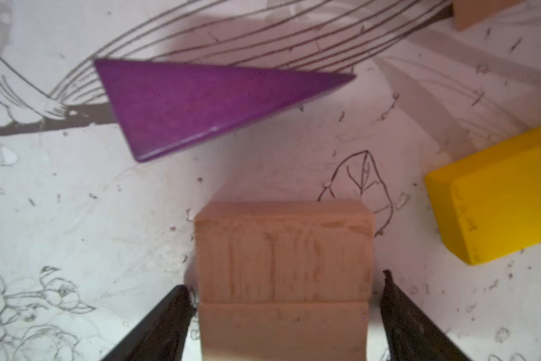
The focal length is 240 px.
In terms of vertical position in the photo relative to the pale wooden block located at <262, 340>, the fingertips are further up.
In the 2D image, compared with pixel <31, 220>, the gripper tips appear lower.
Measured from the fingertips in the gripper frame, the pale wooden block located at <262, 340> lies 0.3 in left, 0.1 in down and 0.5 in back.
